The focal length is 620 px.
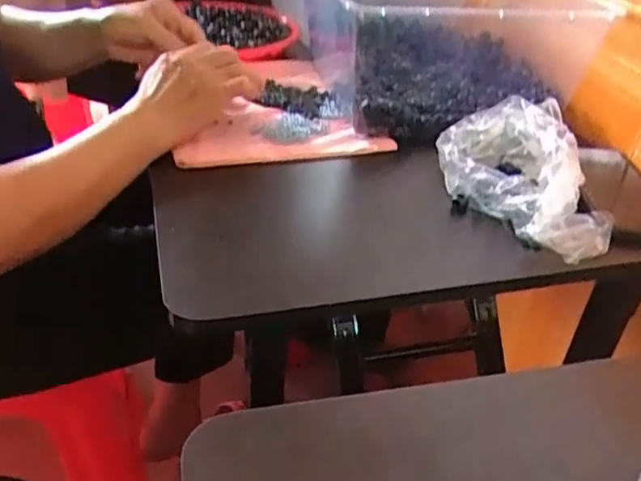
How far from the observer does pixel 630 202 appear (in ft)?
2.268

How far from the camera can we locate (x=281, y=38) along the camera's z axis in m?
0.938

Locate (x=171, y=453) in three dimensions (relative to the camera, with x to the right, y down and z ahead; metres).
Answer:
(-0.266, 0.382, 1.102)

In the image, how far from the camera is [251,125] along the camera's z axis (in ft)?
2.382

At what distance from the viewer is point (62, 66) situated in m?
0.831

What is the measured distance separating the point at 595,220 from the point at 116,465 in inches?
36.09

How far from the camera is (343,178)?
0.669m

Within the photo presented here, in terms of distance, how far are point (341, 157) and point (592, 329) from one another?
12.26 inches

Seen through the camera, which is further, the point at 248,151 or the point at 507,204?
the point at 248,151

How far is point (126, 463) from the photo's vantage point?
43.13 inches

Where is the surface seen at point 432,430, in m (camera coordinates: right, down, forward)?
(0.067, 0.113, 0.365)

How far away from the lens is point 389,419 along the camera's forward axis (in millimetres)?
368

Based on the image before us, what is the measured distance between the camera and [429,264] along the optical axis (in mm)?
647

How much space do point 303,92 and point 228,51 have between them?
168 mm

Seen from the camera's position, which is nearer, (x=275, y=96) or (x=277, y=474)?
(x=277, y=474)

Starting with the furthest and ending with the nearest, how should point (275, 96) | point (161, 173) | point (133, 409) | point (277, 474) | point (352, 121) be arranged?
point (133, 409)
point (275, 96)
point (352, 121)
point (161, 173)
point (277, 474)

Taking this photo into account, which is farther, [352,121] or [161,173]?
[352,121]

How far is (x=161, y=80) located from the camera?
614 mm

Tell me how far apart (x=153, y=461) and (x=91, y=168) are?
737 millimetres

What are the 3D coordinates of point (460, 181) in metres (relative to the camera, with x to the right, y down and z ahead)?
(0.135, -0.057, 0.596)

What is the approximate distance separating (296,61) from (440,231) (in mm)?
417

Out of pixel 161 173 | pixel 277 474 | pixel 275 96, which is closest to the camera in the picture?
pixel 277 474

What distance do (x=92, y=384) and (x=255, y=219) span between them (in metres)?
0.570
